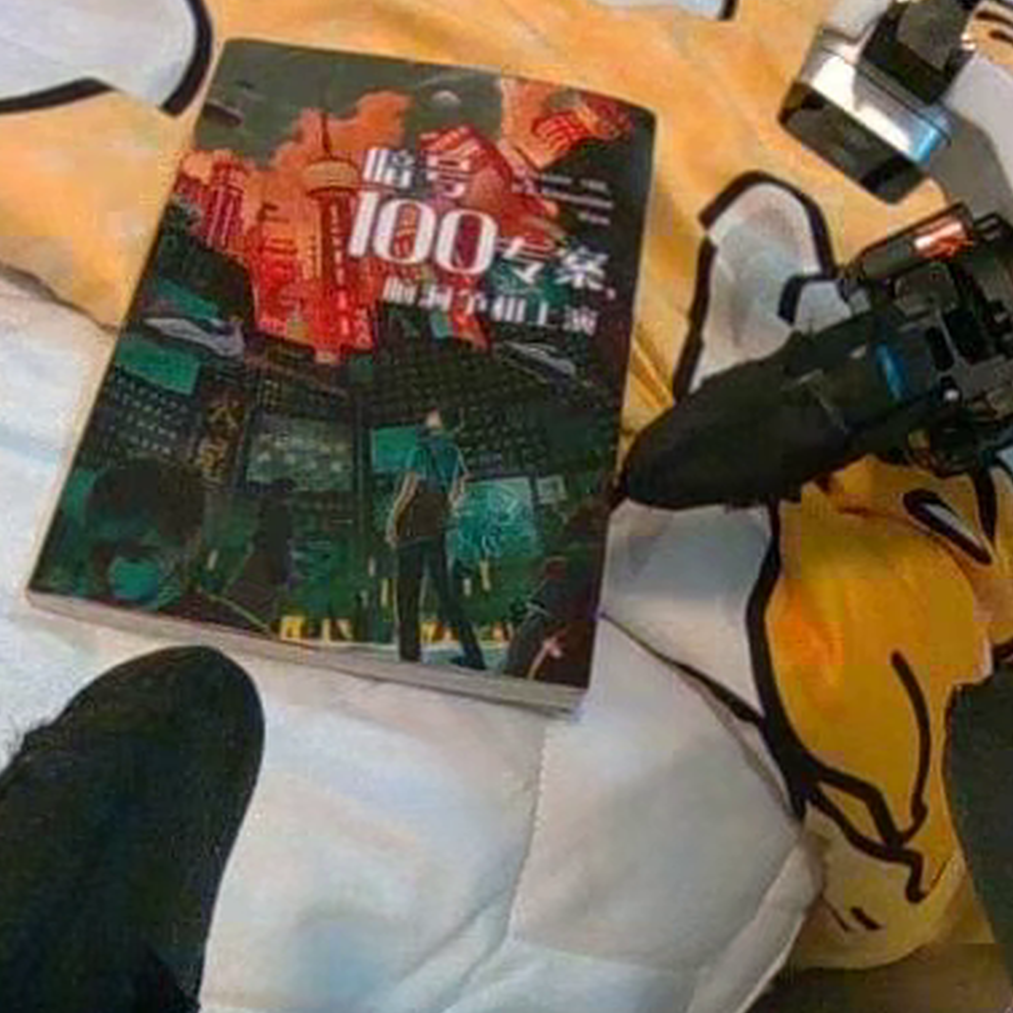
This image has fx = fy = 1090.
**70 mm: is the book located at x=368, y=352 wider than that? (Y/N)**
Y.

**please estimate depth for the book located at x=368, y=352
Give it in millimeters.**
Roughly 297 mm.

